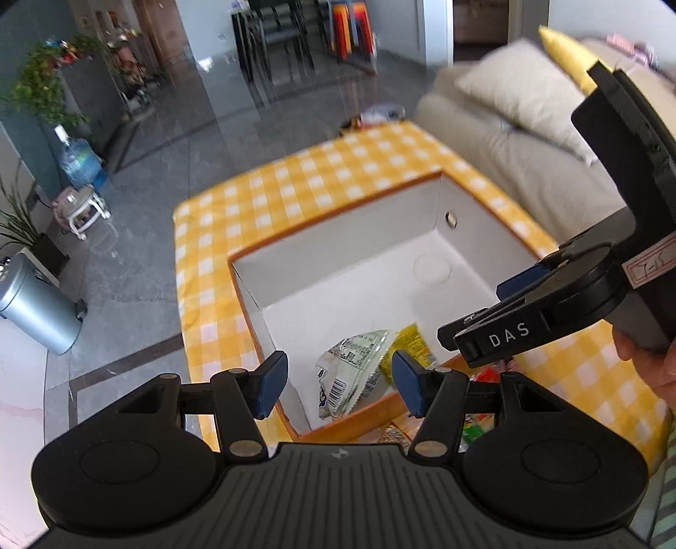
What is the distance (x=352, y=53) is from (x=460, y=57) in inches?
38.06

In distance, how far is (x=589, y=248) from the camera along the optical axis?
0.120m

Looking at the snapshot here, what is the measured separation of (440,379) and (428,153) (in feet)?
1.927

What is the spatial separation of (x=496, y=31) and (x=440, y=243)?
340.3 cm

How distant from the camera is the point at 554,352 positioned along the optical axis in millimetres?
325

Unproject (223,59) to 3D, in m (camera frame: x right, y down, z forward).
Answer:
(-1.534, -2.917, 3.165)

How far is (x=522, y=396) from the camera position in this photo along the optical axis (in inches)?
3.16

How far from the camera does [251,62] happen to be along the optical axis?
2.420 meters

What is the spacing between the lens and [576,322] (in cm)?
10.1

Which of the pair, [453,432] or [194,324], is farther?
[194,324]

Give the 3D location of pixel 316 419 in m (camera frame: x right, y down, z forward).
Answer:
(-0.027, 0.149, 0.322)

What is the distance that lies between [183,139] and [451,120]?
179.1cm

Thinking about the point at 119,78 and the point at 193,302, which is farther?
the point at 119,78

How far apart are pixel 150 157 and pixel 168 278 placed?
1.256 m

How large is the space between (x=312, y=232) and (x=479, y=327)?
24.9 cm

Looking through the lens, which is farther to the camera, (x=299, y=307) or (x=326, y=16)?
(x=326, y=16)

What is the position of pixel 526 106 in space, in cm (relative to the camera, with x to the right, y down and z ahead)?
(43.8, -41.6, 56.3)

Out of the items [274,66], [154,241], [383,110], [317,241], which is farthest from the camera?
[274,66]

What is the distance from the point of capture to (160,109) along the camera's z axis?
95.39 inches

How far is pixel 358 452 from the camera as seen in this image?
60mm

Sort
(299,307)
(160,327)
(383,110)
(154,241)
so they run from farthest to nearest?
(154,241)
(383,110)
(160,327)
(299,307)

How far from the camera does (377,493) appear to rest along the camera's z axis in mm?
48

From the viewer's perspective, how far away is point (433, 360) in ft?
1.092
